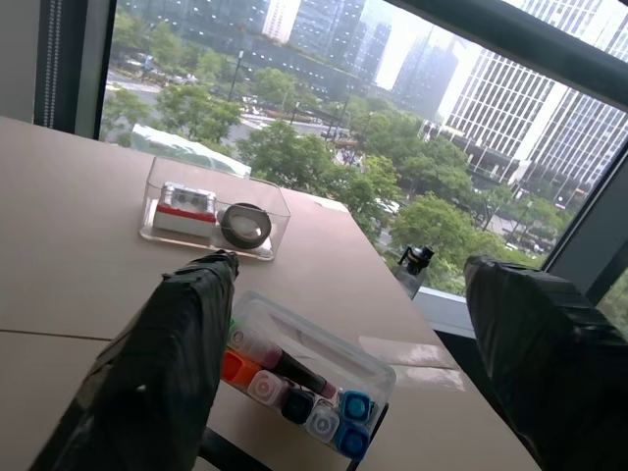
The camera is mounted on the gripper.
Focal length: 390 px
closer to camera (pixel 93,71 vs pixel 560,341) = pixel 560,341
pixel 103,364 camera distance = 6.3cm
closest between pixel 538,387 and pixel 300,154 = pixel 538,387
